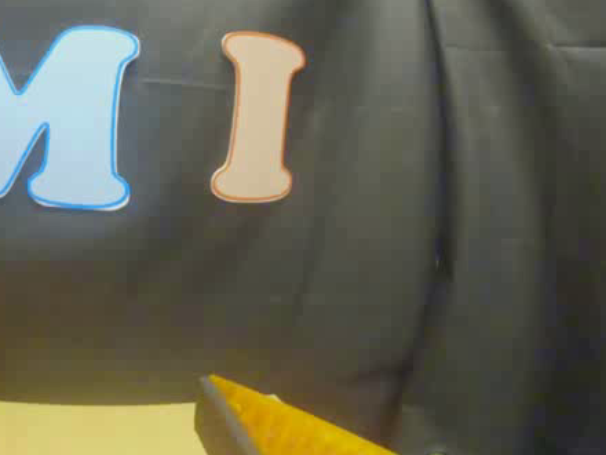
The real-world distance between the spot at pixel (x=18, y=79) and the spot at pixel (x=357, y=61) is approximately 28 inches.
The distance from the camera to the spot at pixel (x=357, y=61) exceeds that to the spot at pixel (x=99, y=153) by 11 inches.
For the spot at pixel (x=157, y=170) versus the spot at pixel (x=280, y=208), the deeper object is the spot at pixel (x=280, y=208).
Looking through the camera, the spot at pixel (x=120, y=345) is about 27 inches away.
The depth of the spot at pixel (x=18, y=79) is 23 inches.
